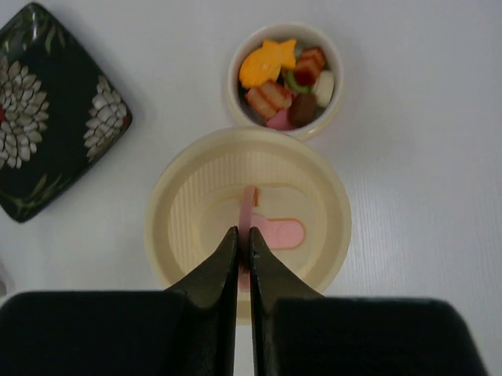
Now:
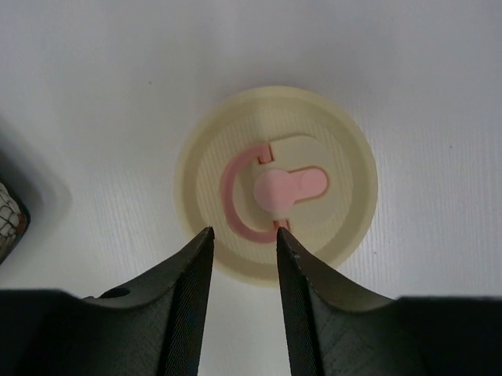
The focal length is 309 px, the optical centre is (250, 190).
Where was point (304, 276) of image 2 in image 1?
on the gripper
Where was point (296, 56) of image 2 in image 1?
[321, 21]
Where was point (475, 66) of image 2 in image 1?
[440, 28]
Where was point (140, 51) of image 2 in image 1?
[218, 17]
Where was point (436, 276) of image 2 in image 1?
[425, 178]
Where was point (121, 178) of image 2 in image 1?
[195, 102]
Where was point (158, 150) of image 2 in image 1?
[224, 81]
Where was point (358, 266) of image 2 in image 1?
[365, 169]
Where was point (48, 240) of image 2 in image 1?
[134, 147]
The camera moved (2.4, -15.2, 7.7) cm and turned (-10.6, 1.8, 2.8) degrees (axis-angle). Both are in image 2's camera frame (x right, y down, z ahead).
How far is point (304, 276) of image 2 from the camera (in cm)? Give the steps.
Same point in image 1: it moves with the camera, so can't triangulate
Depth ≈ 8.8 cm
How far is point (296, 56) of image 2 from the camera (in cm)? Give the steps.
Same point in image 1: (321, 21)
Lens distortion: small
With the camera's turn undone = (321, 21) rotated by (10.6, -1.8, -2.8) degrees = (309, -65)
Shift in y = -65 − 56 = -121 px
Pixels from centre = -65 − 190 = -255 px
Depth = (focal length × move down − pixels from centre × move ahead) / shift = (309 × (-15.2) − (-255) × 7.7) / (-121) = (-4696.8 − (-1963.5)) / (-121) = -2733.3 / (-121) = 22.6 cm
